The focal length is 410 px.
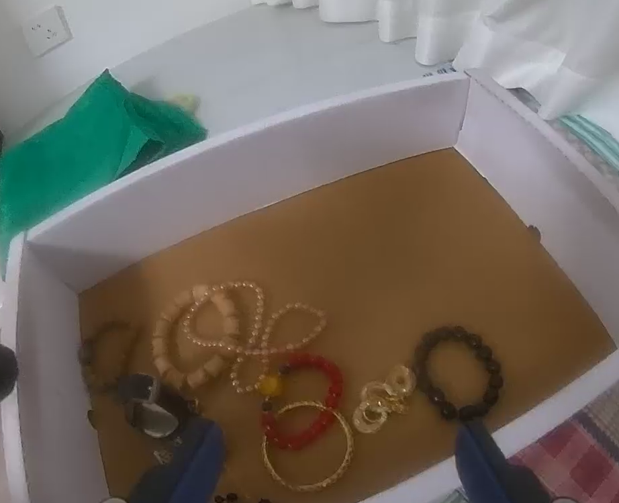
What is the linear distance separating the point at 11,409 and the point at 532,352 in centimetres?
38.9

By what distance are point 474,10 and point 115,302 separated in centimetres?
58.6

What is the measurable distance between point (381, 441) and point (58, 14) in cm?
92.1

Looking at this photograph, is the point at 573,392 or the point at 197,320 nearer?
the point at 573,392

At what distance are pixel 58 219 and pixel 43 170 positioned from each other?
0.273 m

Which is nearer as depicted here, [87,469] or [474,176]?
[87,469]

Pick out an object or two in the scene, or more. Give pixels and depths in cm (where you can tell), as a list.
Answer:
- gold links (384, 397): 28.3 cm
- gold bangle (308, 446)

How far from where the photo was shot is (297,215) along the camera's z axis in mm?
398

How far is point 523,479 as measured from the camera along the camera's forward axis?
2.88 inches

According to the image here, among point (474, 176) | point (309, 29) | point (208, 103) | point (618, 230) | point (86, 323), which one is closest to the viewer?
point (618, 230)

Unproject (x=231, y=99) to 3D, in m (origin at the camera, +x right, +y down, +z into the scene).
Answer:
(-0.116, -0.228, 0.579)

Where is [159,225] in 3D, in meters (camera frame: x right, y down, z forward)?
(-0.141, -0.027, 0.372)

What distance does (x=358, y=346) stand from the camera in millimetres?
310

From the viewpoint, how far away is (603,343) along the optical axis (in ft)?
0.921

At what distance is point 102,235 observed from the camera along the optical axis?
1.146ft

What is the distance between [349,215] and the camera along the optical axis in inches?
15.38

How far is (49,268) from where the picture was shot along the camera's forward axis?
34.0 cm

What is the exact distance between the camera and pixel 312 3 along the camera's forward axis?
2.531 feet
